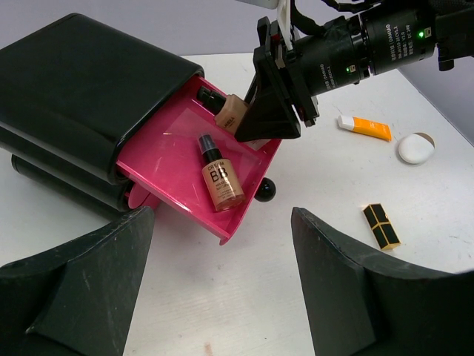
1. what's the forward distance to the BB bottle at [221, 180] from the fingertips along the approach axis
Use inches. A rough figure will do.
5 in
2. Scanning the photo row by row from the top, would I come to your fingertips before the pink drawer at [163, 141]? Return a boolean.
false
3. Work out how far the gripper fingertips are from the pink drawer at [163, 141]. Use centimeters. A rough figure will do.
22 cm
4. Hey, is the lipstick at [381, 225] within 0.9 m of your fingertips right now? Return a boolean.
true
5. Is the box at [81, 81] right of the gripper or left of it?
left
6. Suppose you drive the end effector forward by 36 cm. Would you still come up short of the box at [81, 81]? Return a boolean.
false
